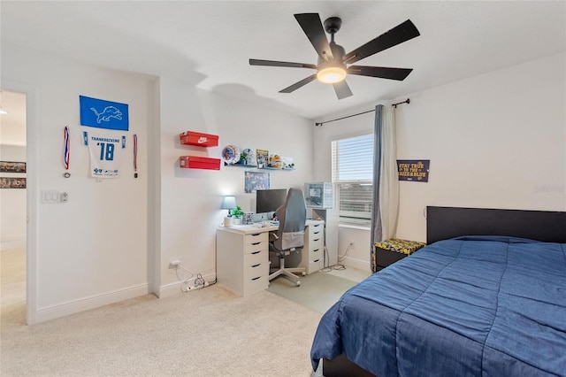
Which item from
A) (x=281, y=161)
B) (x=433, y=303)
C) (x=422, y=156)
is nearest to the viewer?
(x=433, y=303)

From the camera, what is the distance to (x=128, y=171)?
2838mm

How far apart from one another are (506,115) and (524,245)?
137 centimetres

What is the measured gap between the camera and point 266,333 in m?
2.12

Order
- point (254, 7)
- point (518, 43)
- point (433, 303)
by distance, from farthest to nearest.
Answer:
1. point (518, 43)
2. point (254, 7)
3. point (433, 303)

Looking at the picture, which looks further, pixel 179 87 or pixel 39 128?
pixel 179 87

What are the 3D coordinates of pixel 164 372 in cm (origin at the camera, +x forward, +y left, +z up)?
(167, 78, -121)

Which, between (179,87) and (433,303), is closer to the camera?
(433,303)

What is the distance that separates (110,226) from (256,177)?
1.89 m

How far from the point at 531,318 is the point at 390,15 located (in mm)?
2020

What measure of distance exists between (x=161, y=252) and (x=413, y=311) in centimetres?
261

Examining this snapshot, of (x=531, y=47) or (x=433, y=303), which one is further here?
(x=531, y=47)

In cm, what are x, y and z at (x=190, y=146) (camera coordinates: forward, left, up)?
(312, 114, 52)

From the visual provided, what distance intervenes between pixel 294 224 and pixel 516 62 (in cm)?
287

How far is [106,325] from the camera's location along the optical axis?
225cm

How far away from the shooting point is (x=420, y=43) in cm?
221

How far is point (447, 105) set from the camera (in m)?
3.07

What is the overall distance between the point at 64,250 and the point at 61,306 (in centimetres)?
53

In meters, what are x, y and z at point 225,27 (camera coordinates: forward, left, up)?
(1.99, 0.46, 1.27)

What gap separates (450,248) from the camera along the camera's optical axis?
2.41 metres

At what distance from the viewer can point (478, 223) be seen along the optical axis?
9.10 ft

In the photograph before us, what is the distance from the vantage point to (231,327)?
2.21m

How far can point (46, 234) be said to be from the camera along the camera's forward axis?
2361 mm
